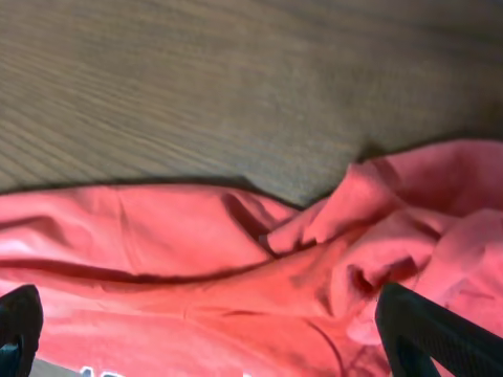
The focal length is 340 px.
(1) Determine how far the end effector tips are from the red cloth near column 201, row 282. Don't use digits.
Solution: Fifteen centimetres
